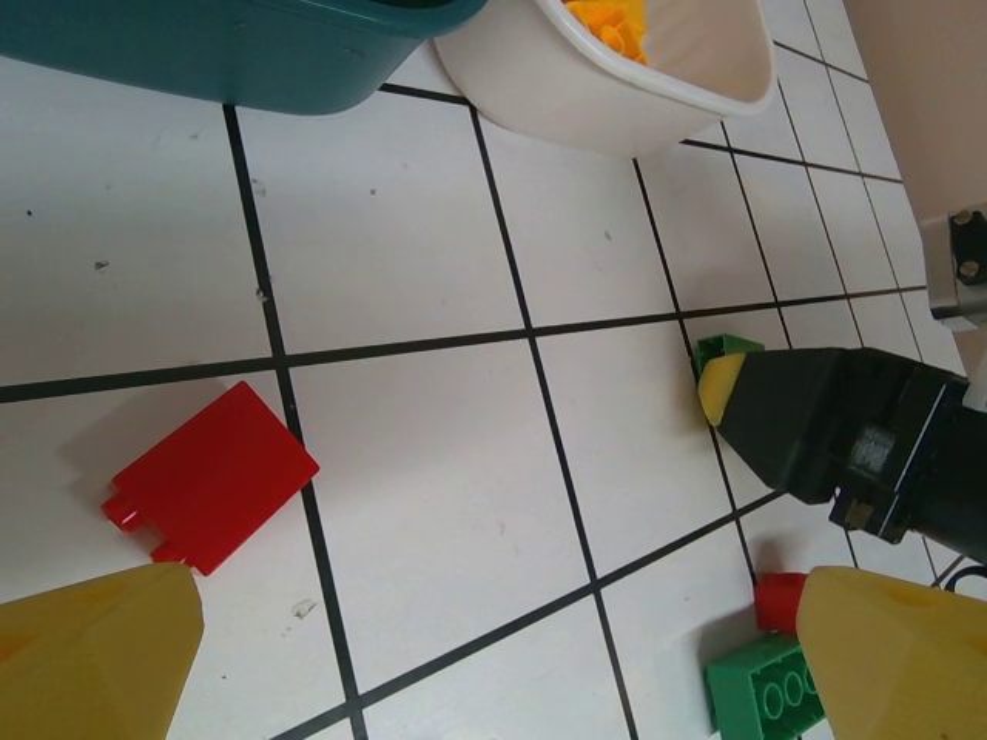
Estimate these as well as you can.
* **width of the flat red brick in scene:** 3.9 cm
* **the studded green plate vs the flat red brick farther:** the studded green plate
